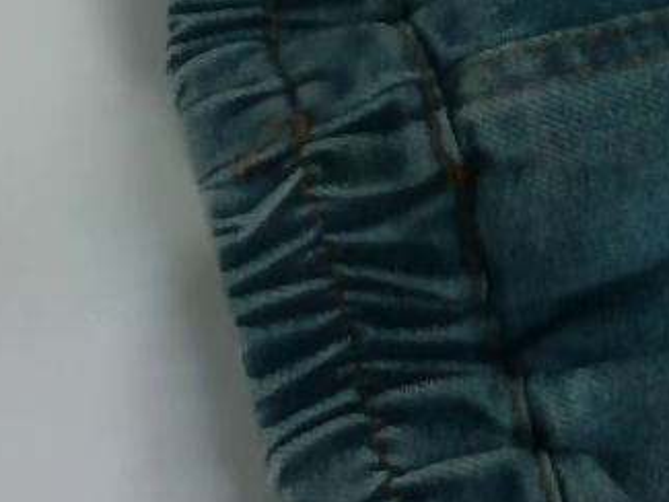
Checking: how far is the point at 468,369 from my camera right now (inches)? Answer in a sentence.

The distance from the camera to the point at 468,369 is 8.1 in.

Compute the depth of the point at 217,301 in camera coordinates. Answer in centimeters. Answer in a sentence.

Relative to the camera, the point at 217,301 sits at a depth of 22.1 cm.

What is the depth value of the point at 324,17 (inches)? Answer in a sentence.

The camera is separated from the point at 324,17 by 8.8 in.

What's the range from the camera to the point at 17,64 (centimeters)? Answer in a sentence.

From where the picture was taken, the point at 17,64 is about 22.8 cm away.

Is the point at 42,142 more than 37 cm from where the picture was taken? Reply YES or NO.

NO

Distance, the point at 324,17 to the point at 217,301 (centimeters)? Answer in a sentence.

The point at 217,301 lies at a distance from the point at 324,17 of about 5.4 cm.

